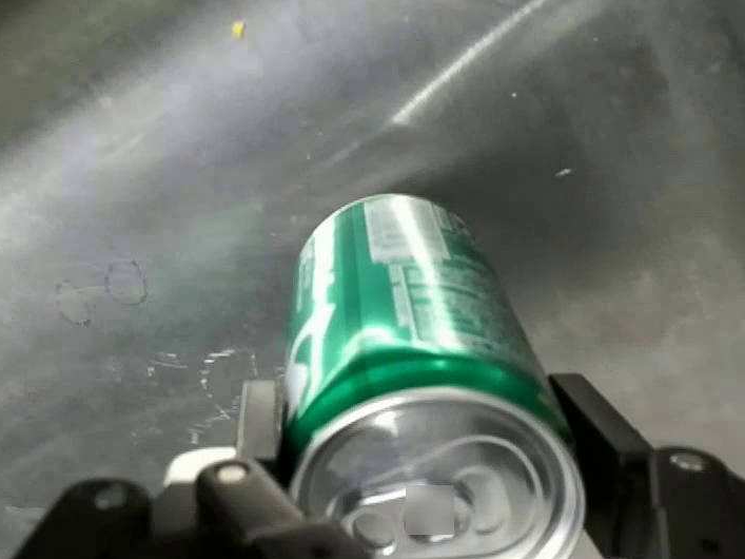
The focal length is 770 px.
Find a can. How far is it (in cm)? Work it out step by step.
Location: (426, 430)
Opposite edges: (285, 414), (546, 380)
Span in pixels = sqrt((546 - 285)^2 + (414 - 380)^2) = 263 px
True span ≈ 4.8 cm
Depth = focal length * true span / span in pixels = 770 * 4.8 / 263 = 14.1 cm
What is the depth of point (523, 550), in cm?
14.3
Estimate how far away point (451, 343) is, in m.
0.140
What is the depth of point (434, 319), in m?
0.146
